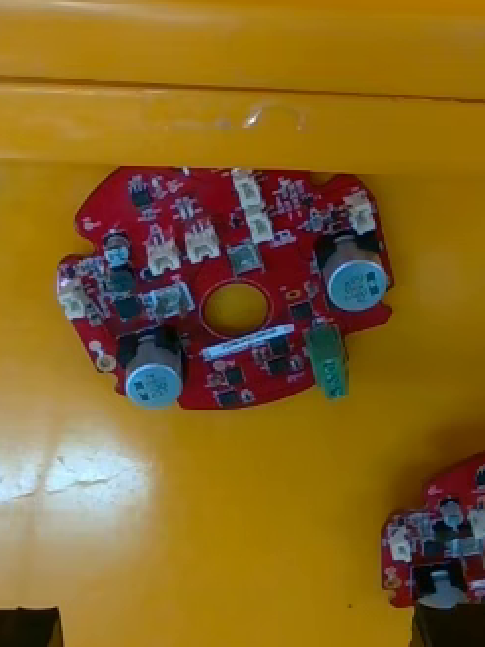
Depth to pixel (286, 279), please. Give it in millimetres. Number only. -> 220
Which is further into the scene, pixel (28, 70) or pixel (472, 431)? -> pixel (472, 431)
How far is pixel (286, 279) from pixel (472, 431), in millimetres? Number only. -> 86
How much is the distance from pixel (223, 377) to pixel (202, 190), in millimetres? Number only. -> 63
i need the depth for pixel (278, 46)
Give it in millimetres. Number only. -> 138
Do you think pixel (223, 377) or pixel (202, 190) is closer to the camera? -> pixel (202, 190)
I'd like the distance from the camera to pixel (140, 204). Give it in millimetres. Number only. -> 203
